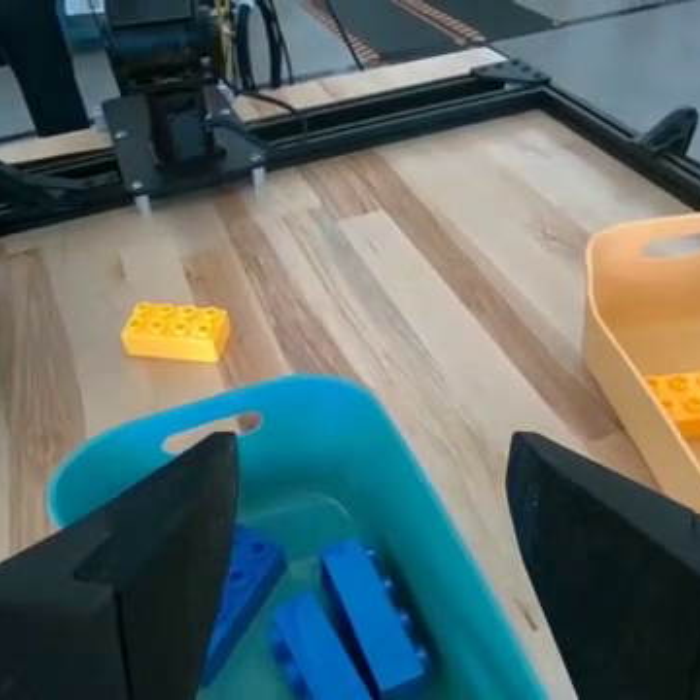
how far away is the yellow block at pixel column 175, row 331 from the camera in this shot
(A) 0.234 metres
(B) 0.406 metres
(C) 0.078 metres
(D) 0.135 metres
B

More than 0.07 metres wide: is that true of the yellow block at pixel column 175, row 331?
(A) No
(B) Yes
A

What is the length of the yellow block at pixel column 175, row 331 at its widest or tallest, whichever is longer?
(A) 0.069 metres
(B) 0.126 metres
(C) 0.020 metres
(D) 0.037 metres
A

